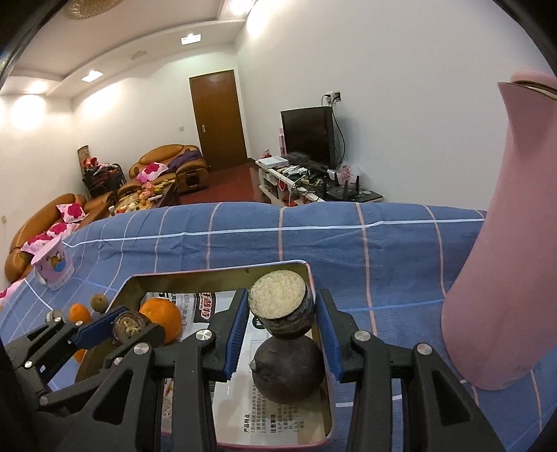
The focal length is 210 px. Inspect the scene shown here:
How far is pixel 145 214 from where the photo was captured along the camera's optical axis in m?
0.301

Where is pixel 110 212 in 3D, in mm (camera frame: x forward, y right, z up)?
(1423, -1482, 236)

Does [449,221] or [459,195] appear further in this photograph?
[459,195]

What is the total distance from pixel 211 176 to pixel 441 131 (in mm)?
3791

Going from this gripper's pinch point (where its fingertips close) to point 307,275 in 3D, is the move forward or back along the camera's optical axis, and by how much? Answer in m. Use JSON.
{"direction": "forward", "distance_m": 0.047}

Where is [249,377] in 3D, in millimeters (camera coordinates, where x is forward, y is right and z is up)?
(142, -25, -108)

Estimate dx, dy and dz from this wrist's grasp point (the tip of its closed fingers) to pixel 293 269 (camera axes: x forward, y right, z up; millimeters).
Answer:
(63, 11, 10)

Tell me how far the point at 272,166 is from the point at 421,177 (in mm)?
1381

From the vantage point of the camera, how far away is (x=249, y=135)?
12.399ft

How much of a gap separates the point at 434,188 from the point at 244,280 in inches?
40.58

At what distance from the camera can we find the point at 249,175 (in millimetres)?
3502

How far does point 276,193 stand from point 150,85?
3537 millimetres

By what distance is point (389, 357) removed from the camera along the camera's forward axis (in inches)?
2.54

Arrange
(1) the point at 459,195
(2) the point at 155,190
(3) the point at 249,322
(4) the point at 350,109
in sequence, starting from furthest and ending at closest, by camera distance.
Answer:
1. (2) the point at 155,190
2. (4) the point at 350,109
3. (1) the point at 459,195
4. (3) the point at 249,322

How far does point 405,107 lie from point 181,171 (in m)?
2.966

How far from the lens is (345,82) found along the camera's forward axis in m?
1.091

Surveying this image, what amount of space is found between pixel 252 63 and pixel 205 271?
3562mm

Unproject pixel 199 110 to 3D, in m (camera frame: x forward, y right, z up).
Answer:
(3.357, -1.552, 2.486)

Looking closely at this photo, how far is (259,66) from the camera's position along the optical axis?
7.340ft

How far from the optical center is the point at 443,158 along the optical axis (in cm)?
70.8

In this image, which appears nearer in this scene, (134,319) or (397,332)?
(134,319)

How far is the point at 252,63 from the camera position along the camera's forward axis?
7.995 ft

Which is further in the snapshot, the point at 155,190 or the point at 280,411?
the point at 155,190

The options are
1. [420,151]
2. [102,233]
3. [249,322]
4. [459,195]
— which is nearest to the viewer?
[249,322]

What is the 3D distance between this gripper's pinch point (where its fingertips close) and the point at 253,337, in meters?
0.073

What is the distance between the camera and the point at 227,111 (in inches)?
140.54

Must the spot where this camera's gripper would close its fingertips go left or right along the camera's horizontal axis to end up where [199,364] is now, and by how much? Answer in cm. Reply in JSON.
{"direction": "left", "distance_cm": 2.9}
